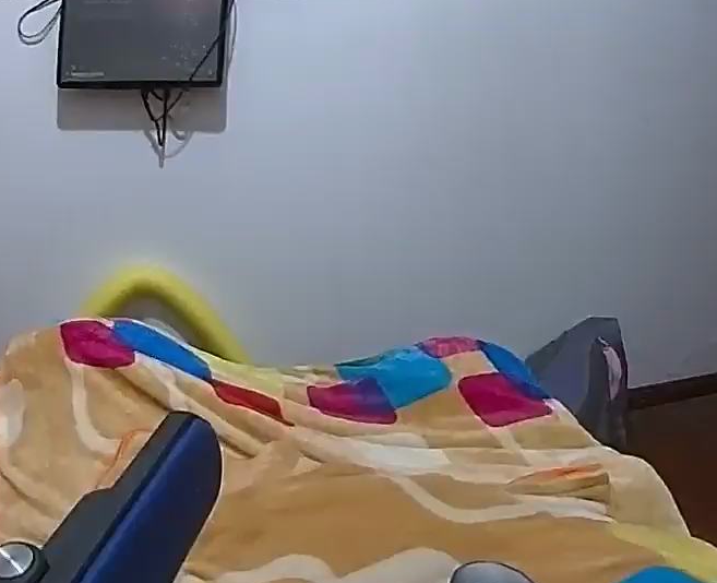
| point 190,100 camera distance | 150.7 centimetres |
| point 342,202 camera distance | 164.7 centimetres |
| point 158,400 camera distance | 79.8 centimetres |
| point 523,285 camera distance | 181.3 centimetres |
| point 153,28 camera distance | 136.9 centimetres |
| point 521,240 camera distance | 177.6 centimetres |
